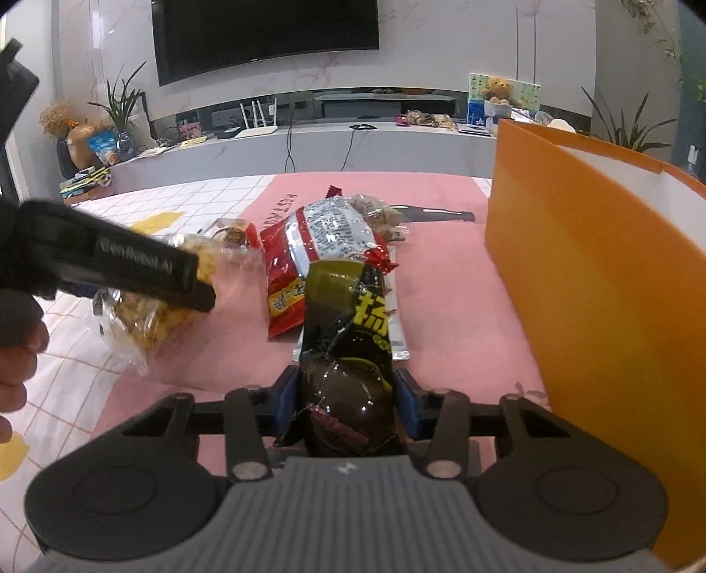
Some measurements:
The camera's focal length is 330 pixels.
When you look at this picture and think about how far things are from the camera, which would you say is nearer, point x=479, y=209 or the dark snack bag located at x=349, y=353? Answer in a sentence.
=> Between point x=479, y=209 and the dark snack bag located at x=349, y=353, the one closer to the camera is the dark snack bag located at x=349, y=353.
When you look at this picture and think about how far things are from the camera, which would you say is nearer, the orange box located at x=587, y=282 or point x=531, y=174? Answer in a sentence.
=> Between the orange box located at x=587, y=282 and point x=531, y=174, the one closer to the camera is the orange box located at x=587, y=282.
When you look at this picture and think about how far things are from the camera, which would you say is nearer, point x=231, y=213 or point x=455, y=429? Answer in a sentence.
=> Between point x=231, y=213 and point x=455, y=429, the one closer to the camera is point x=455, y=429.
When you look at this picture and think about how far things are from the camera, which would you say is nearer, point x=159, y=251 or point x=394, y=50? Answer in a sentence.
=> Between point x=159, y=251 and point x=394, y=50, the one closer to the camera is point x=159, y=251.
What's the range from the camera to point x=437, y=19 in inches? Answer in a sentence.
=> The range from the camera to point x=437, y=19 is 42.5 in.
how far the dark snack bag located at x=349, y=353 from the orange box located at x=587, y=282
[inches] Answer in a sentence.
=> The Euclidean distance from the dark snack bag located at x=349, y=353 to the orange box located at x=587, y=282 measures 4.3 in.
